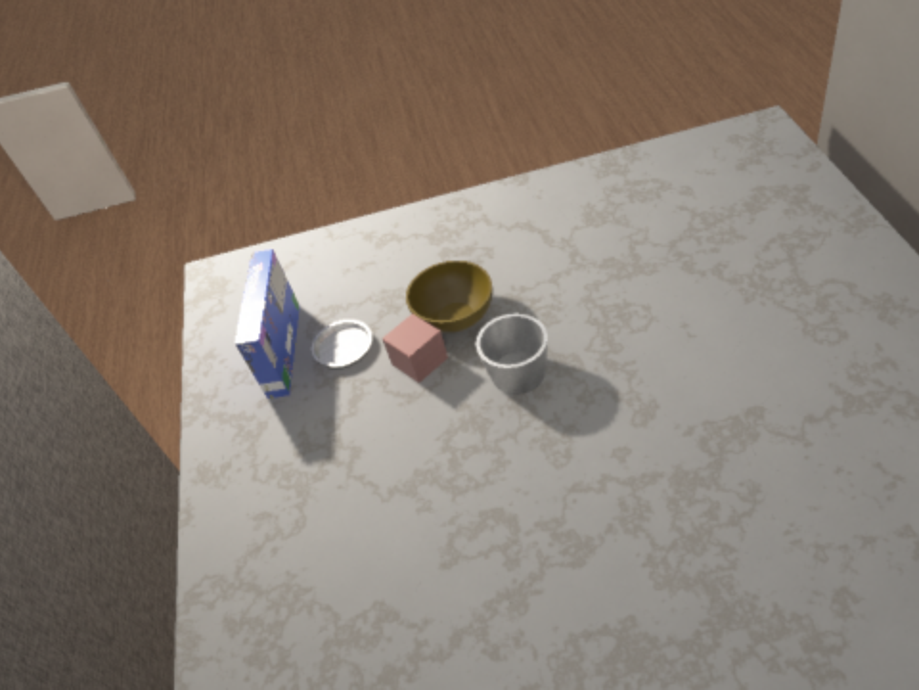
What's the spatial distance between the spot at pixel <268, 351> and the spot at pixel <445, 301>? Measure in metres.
0.192
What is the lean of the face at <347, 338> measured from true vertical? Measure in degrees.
88
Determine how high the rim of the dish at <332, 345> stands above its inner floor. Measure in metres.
0.008
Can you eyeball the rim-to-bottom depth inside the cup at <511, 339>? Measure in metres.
0.045
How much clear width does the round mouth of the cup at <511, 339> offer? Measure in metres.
0.061
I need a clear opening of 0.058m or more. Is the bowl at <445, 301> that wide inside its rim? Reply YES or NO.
YES.
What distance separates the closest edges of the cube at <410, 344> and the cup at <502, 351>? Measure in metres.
0.043
